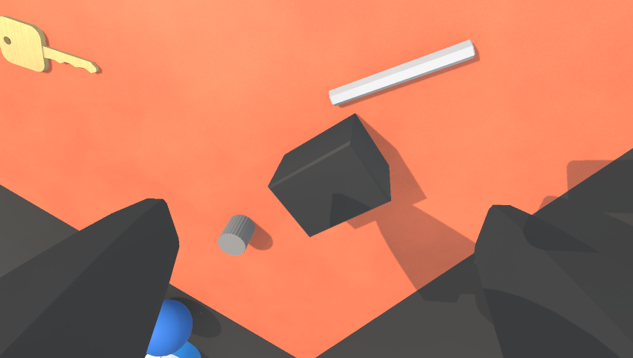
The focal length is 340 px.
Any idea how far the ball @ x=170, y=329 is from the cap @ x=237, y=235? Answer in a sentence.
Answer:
The ball @ x=170, y=329 and the cap @ x=237, y=235 sit about 0.103m from each other.
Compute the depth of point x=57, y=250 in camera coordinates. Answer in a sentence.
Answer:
The photo places point x=57, y=250 at a depth of 0.065m.
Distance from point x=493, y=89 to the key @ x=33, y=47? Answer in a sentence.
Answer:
The segment joining the key @ x=33, y=47 and point x=493, y=89 has a length of 0.230m.
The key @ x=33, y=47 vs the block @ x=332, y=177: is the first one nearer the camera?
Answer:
no
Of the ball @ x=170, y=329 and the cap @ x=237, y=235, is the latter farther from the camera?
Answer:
no
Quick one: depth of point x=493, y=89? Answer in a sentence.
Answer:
Point x=493, y=89 has a depth from the camera of 0.156m.
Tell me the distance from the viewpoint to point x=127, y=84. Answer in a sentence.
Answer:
Point x=127, y=84 is at a depth of 0.183m.
